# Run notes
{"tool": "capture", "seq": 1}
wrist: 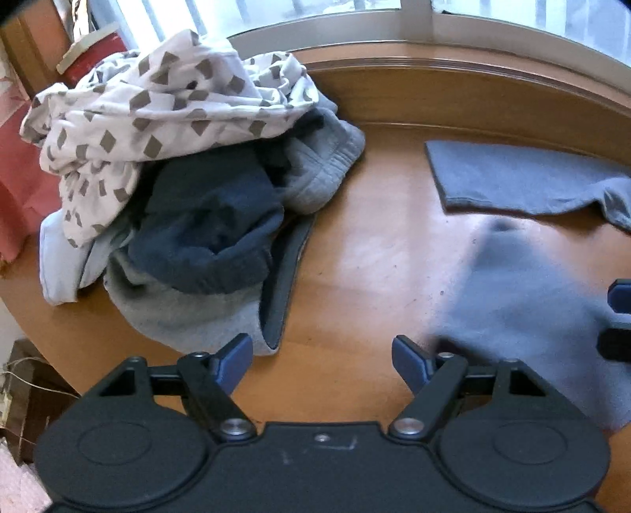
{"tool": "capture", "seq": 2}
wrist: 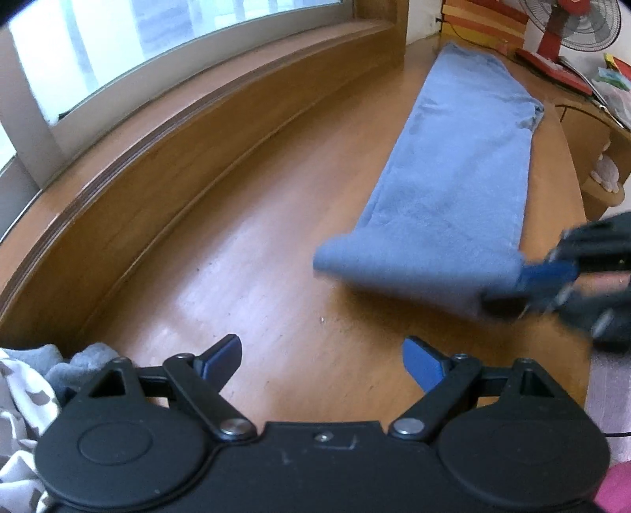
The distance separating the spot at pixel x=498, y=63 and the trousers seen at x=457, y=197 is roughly 0.634 meters.
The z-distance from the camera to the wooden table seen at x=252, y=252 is 0.247 meters.
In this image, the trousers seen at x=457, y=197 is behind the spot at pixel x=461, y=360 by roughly 0.177 meters.
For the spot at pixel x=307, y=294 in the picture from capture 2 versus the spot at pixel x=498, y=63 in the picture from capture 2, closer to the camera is the spot at pixel x=307, y=294 in the picture from capture 2.
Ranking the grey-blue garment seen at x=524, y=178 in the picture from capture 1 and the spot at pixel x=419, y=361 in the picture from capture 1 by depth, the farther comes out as the grey-blue garment seen at x=524, y=178 in the picture from capture 1.
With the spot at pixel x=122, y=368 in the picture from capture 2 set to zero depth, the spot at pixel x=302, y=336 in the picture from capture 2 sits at 0.127 meters.
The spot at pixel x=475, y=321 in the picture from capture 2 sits 0.201 meters from the camera.
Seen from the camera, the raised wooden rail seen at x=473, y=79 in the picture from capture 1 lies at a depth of 0.257 meters.
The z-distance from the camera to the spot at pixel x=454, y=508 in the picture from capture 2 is 0.034 meters.
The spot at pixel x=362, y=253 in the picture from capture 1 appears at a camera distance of 0.237 meters.
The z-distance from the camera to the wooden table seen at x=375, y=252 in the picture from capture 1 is 0.236 meters.
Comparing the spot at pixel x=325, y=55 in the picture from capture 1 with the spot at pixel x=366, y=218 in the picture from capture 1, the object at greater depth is the spot at pixel x=325, y=55 in the picture from capture 1.
